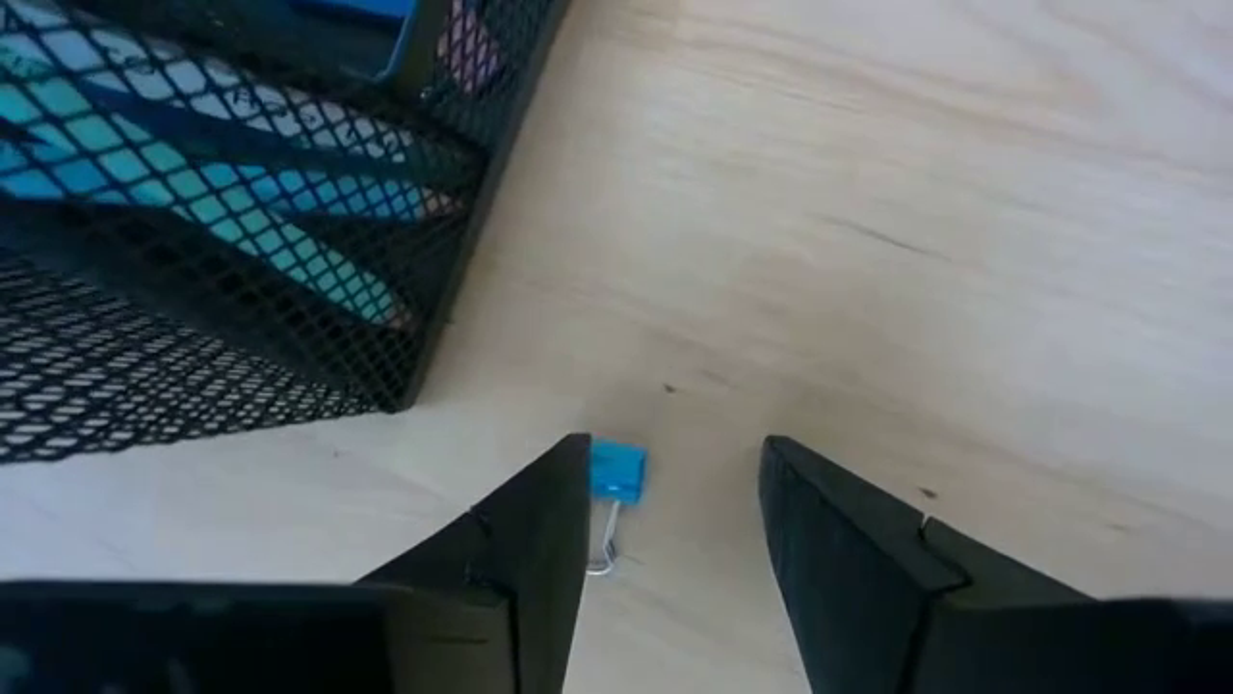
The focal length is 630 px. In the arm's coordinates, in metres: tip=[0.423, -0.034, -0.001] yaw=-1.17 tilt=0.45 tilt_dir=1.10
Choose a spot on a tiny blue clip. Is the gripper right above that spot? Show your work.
Tiny blue clip: at (615, 473)
Where the gripper would land: (683, 459)
Error right in the picture: about -0.012 m
Error up in the picture: about -0.003 m
Picture right, in the arm's axes = (cos(yaw), sin(yaw)) = (cos(-1.17), sin(-1.17)) = (0.390, -0.921)
Picture up, in the arm's axes = (-sin(yaw), cos(yaw)) = (0.921, 0.390)
Move = error right * picture right + error up * picture up = -0.012 * (0.390, -0.921) + (-0.003) * (0.921, 0.390) = (-0.007, 0.010) m
New position = tip + move = (0.423, -0.034) + (-0.007, 0.010) = (0.416, -0.024) m
Length of the move = sqrt((-0.007)^2 + 0.010^2) = 0.012 m
Lined up (within 0.02 m)? 0.012 < 0.02, so yes
